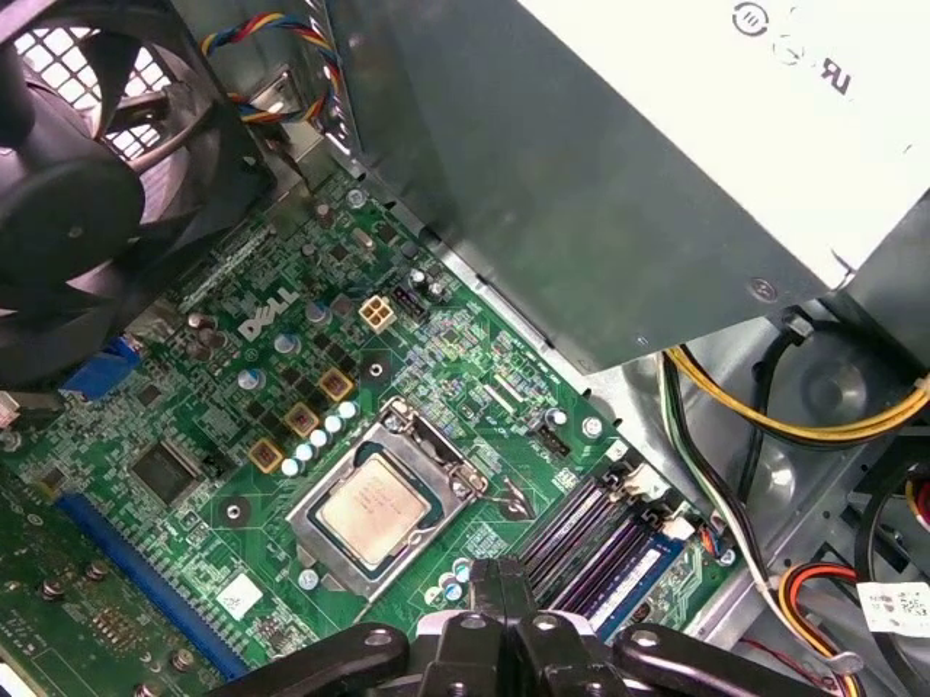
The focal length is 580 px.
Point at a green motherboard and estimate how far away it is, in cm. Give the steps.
Pixel: (324, 320)
Opposite edges: (176, 590), (476, 296)
Size in pixels = sqrt((476 - 176)^2 + (590 - 296)^2) = 420 px
True size: about 15.8 cm
Depth = focal length * true size / size in pixels = 580 * 15.8 / 420 = 21.8 cm
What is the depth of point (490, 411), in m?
0.227
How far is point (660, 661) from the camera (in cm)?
9.6
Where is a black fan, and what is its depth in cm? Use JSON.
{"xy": [102, 231], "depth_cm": 13.6}
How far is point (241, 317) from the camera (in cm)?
22.5
